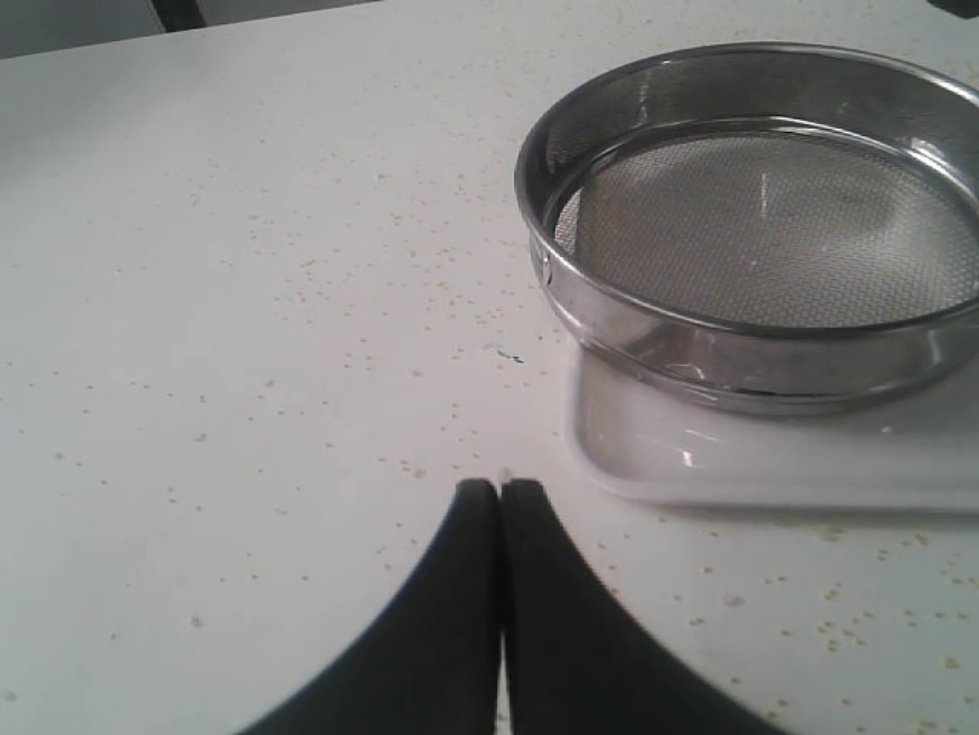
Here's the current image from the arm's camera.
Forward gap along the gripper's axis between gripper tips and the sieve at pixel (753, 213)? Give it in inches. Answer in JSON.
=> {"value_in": 9}
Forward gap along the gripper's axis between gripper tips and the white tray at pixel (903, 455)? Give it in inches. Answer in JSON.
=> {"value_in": 5}
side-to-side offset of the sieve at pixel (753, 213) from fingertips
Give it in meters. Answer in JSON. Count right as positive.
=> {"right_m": 0.12}
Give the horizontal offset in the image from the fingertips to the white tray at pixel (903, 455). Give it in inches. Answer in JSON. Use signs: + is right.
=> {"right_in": 6}
